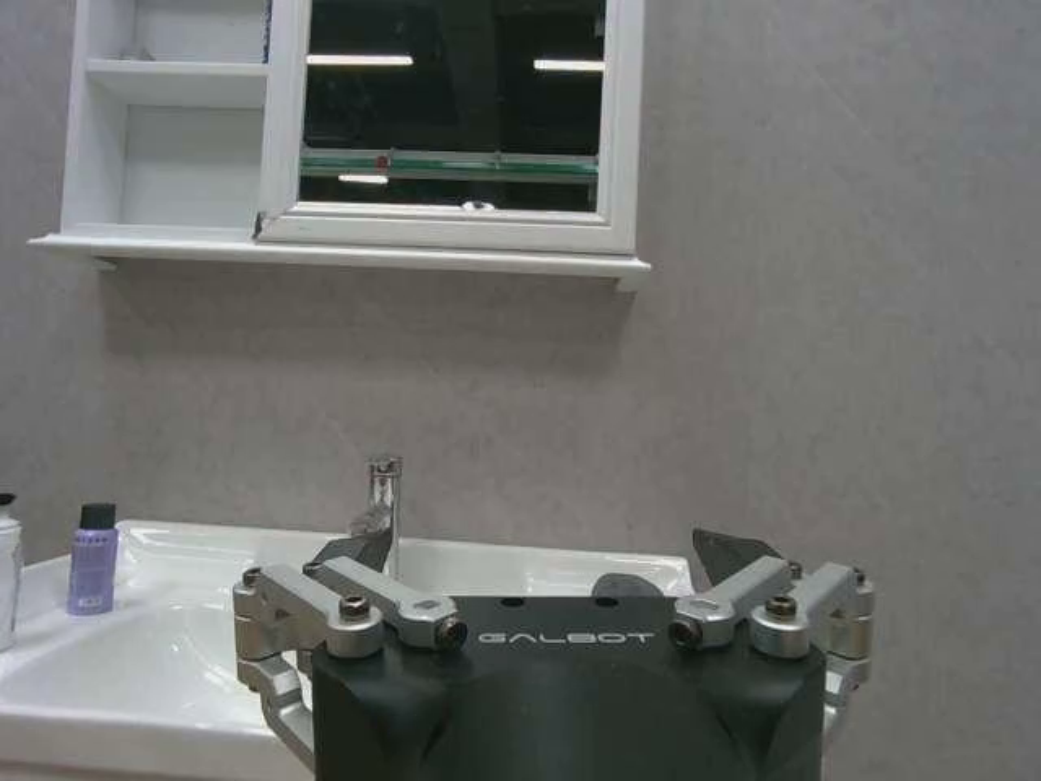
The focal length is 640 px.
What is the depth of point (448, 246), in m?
0.79
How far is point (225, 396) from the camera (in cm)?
91.2
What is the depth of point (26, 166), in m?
0.94
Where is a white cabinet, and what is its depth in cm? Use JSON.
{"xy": [179, 157], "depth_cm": 92.3}
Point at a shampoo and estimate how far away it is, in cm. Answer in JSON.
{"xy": [95, 560], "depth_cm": 70.7}
